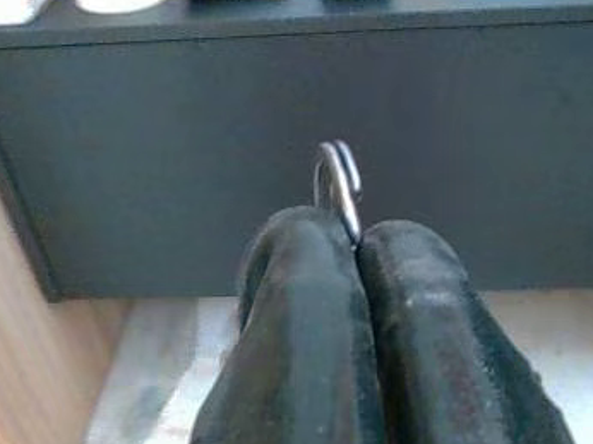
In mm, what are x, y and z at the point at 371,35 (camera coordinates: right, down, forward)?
(67, -167, 622)

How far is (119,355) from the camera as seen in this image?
1.051 metres

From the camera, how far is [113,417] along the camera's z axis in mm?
967

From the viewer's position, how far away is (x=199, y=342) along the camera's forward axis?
1065 millimetres

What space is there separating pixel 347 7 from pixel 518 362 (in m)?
0.599

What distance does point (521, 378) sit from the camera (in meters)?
0.062

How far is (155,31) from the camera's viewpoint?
62.9 centimetres

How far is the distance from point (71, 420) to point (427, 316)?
3.002 ft

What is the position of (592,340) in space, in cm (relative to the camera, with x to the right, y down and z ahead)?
(43.4, 17.4, 99.2)

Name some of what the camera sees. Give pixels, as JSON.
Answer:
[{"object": "metal key ring", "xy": [338, 184]}]

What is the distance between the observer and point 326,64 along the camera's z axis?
64.0 cm

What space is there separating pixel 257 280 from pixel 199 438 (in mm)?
22

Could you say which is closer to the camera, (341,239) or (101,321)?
(341,239)

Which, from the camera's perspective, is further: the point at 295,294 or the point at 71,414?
the point at 71,414

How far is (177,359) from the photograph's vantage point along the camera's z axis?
3.416ft

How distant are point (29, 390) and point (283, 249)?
31.53 inches

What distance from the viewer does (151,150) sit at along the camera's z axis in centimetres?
70.2

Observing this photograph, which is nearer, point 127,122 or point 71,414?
point 127,122
